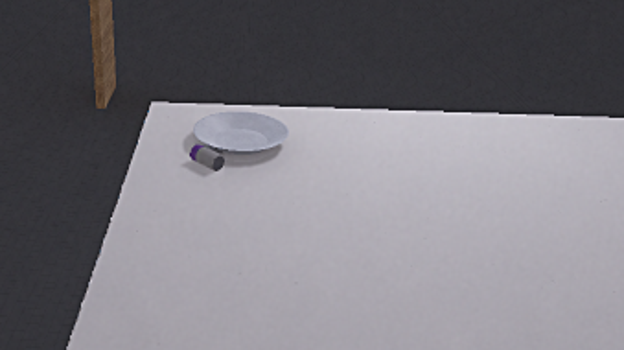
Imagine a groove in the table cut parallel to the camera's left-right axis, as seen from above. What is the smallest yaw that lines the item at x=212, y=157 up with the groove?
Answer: 39°.
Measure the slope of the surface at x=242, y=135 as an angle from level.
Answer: 2°.
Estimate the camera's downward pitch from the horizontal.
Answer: 28°.
